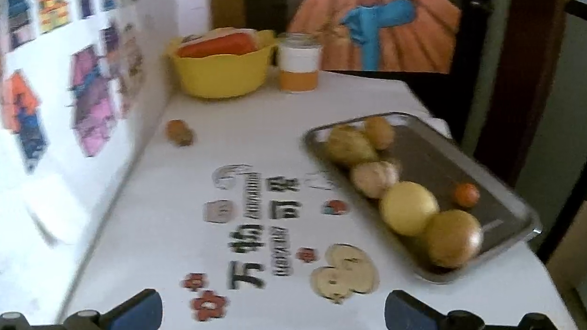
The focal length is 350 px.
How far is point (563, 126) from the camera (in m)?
0.673
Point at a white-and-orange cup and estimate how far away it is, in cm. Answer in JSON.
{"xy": [300, 52], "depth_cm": 58.1}
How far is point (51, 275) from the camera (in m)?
0.259
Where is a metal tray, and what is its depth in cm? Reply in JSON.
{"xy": [434, 163], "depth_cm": 44.9}
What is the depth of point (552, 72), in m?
0.677
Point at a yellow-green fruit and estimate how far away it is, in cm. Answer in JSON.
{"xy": [407, 205], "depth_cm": 32.3}
